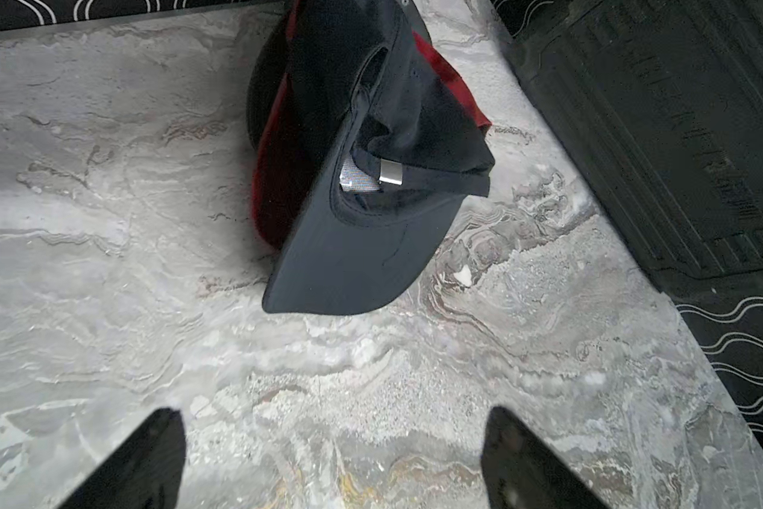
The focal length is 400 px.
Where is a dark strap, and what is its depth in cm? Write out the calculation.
Pixel: (417, 178)
Edges: (357, 165), (488, 192)
Apparent span = √((488 − 357)² + (192 − 165)²) = 134 px
Physical span ≈ 10.5 cm
Depth = focal length × physical span ÷ apparent span = 400 × 10.5 ÷ 134 = 31.3 cm
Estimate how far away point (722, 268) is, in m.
0.439
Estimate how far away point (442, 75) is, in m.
0.348
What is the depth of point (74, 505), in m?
0.068
